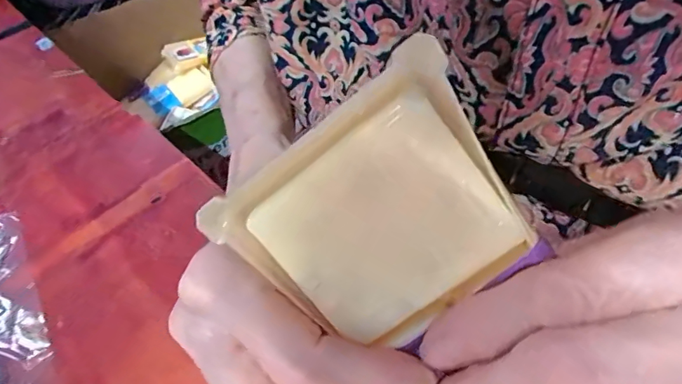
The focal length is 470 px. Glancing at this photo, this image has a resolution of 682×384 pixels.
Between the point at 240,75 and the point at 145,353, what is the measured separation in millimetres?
154

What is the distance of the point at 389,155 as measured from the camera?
0.125m

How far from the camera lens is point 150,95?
713 millimetres

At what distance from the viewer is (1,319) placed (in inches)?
6.43

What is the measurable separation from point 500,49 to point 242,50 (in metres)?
0.163

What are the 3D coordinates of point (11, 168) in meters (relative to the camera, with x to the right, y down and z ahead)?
(-0.231, -0.016, 0.329)

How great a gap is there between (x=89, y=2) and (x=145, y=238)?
0.729 m

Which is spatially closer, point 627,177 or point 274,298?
point 274,298

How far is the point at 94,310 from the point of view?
0.249 metres

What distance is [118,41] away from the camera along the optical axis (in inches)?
29.45

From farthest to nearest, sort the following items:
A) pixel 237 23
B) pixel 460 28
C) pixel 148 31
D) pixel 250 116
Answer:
1. pixel 148 31
2. pixel 237 23
3. pixel 250 116
4. pixel 460 28

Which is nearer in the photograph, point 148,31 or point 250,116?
point 250,116

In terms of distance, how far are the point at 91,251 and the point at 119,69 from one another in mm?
581

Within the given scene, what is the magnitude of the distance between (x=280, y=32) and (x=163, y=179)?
132mm

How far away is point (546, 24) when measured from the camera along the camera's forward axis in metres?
0.146

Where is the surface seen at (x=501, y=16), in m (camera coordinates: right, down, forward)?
(0.055, -0.060, 0.160)

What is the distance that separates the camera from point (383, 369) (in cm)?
12.9

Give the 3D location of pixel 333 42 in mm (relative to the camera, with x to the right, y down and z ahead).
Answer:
(-4, -72, 227)

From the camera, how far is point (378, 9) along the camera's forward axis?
0.583ft

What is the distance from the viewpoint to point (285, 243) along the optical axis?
0.131m

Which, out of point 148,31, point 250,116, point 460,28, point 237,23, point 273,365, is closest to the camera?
point 273,365

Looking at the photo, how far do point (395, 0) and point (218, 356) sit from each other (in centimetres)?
13.9

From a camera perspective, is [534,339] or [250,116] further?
[250,116]
